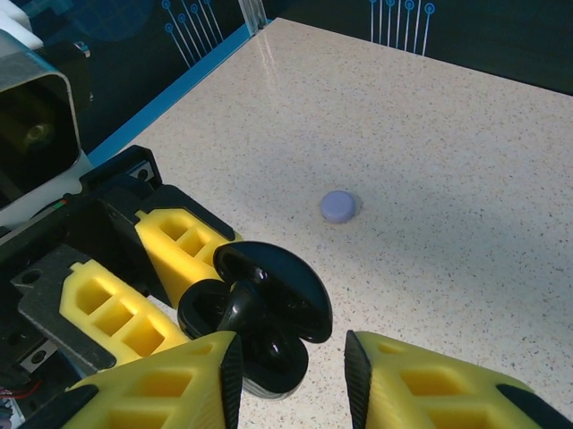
tcp to the open charging case @ 269,295 along the approach axis, how far
2.7 cm
Which direction and how far sideways to align the fingertips with the open charging case @ 269,295?
0.8 cm to the left
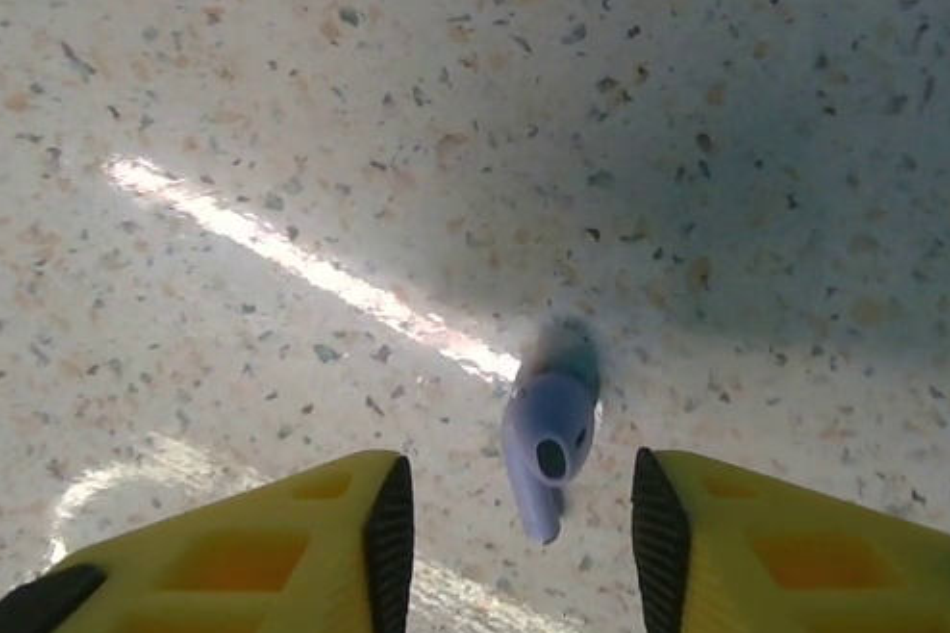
tcp to the lavender earbud @ 549,445 along the approach axis, how far
1.3 cm
Which direction and how far sideways to align the fingertips with the lavender earbud @ 549,445?
0.4 cm to the right
